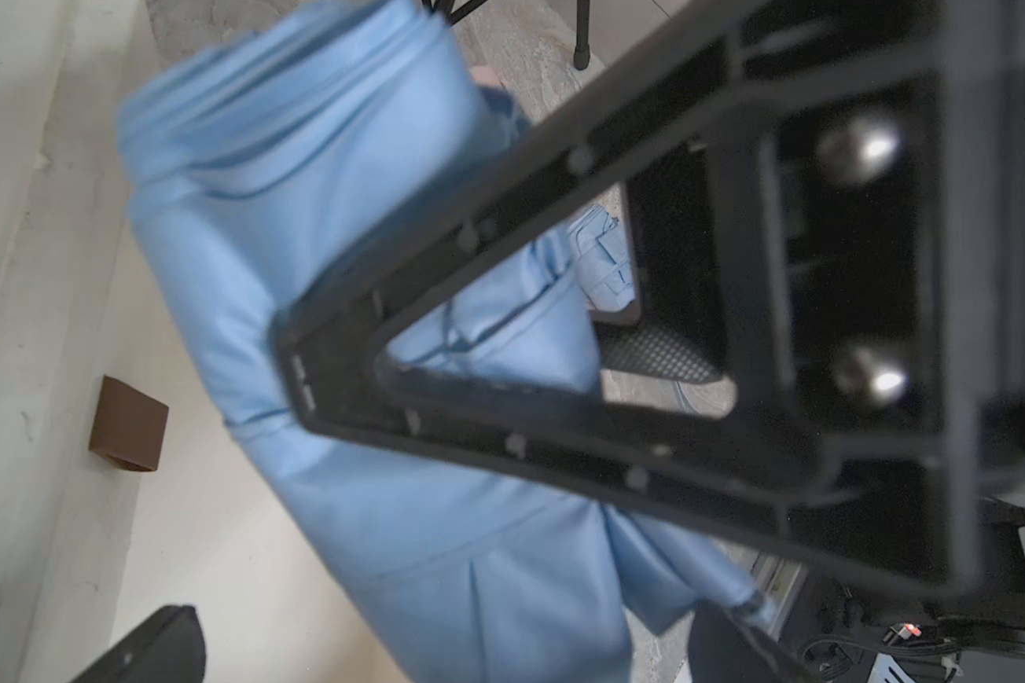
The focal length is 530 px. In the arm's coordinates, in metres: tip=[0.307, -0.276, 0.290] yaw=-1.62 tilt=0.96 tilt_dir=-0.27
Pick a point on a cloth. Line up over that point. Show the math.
Cloth: pixel (283, 137)
Spot straight below the gripper: (448, 621)
Gap right in the picture: about -0.038 m
Gap up in the picture: about 0.057 m
Picture right, in the arm's axes = (cos(yaw), sin(yaw)) = (cos(-1.62), sin(-1.62)) = (-0.049, -0.999)
Picture up, in the arm's axes = (-sin(yaw), cos(yaw)) = (0.999, -0.049)
Move = gap right * picture right + gap up * picture up = -0.038 * (-0.049, -0.999) + 0.057 * (0.999, -0.049) = (0.059, 0.035) m
New position = tip + move = (0.307, -0.276) + (0.059, 0.035) = (0.366, -0.241) m
Distance to move = sqrt(0.059^2 + 0.035^2) = 0.069 m
Lined up to begin with (within 0.02 m)? 0.069 >= 0.02, so no
